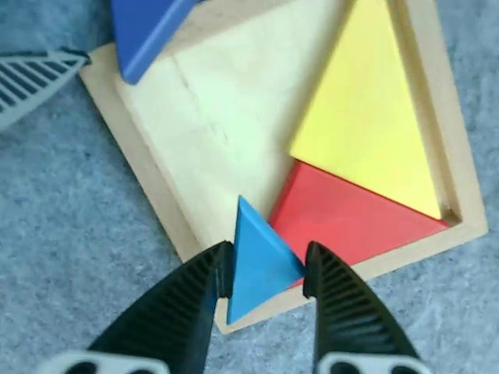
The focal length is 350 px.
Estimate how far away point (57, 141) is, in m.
0.132
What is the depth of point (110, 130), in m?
0.133
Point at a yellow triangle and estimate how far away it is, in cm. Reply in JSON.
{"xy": [366, 117], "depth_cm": 12.7}
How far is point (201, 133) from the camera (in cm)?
13.4
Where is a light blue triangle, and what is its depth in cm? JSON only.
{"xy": [257, 269], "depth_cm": 11.2}
